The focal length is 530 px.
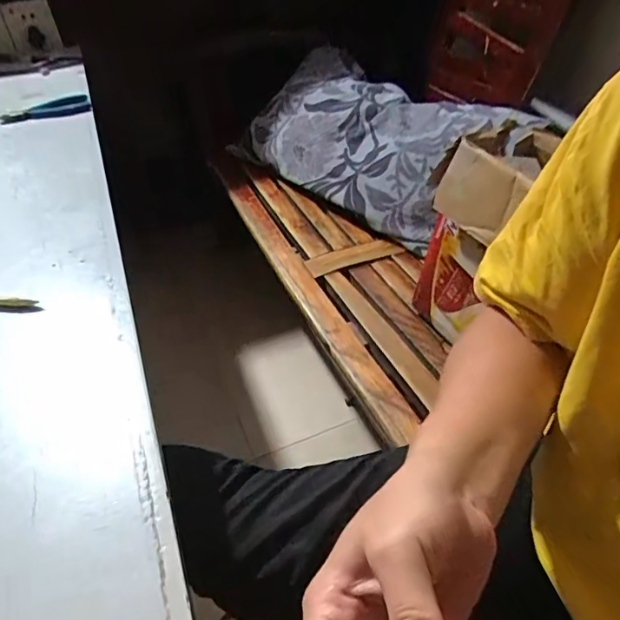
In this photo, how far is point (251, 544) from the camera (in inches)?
16.22

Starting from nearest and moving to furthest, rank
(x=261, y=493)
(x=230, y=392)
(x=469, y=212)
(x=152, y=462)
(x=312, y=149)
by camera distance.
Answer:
1. (x=152, y=462)
2. (x=261, y=493)
3. (x=469, y=212)
4. (x=312, y=149)
5. (x=230, y=392)

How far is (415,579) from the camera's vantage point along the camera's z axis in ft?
0.667

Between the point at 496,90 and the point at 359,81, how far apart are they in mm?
285

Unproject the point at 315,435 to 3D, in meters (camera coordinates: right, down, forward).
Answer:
(0.011, 0.242, 1.027)

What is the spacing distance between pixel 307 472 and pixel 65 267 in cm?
30.5

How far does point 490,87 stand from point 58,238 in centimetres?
83.2

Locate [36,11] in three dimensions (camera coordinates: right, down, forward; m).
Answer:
(-0.556, -0.607, 1.085)

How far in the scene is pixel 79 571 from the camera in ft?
0.997

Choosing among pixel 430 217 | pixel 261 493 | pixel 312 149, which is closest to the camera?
pixel 261 493

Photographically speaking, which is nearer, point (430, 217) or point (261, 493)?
point (261, 493)

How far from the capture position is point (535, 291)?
32.5 centimetres

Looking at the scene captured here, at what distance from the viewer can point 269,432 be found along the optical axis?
118.5 centimetres

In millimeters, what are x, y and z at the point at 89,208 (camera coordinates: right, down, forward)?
(-250, -115, 604)

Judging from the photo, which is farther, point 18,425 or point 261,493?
point 261,493

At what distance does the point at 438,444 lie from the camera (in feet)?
0.872

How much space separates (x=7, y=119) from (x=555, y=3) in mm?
909

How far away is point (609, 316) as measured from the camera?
0.276m

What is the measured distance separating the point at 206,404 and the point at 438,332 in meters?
0.601

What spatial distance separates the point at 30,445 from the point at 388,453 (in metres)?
0.287

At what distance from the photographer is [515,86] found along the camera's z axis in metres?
0.983

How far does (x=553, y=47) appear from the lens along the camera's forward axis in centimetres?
93.7

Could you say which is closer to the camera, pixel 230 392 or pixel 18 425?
pixel 18 425
